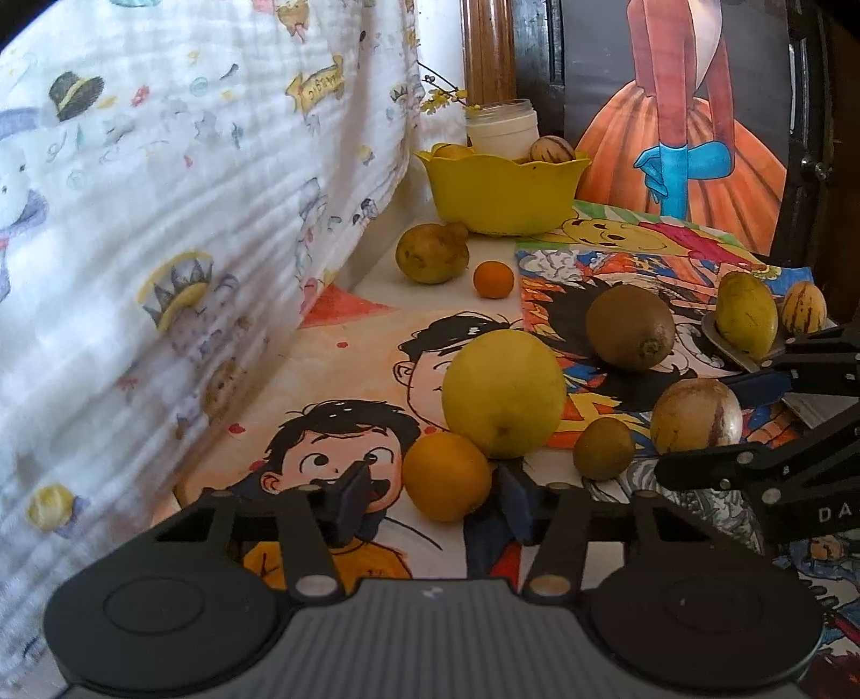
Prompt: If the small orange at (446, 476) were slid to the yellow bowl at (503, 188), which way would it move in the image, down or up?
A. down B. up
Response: B.

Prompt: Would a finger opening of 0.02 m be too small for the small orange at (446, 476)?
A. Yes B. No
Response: A.

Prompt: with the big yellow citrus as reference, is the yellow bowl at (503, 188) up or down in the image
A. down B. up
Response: B.

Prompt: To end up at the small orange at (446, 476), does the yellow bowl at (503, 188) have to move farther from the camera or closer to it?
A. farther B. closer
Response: B.

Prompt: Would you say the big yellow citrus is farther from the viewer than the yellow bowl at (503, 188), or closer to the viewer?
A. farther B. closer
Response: B.

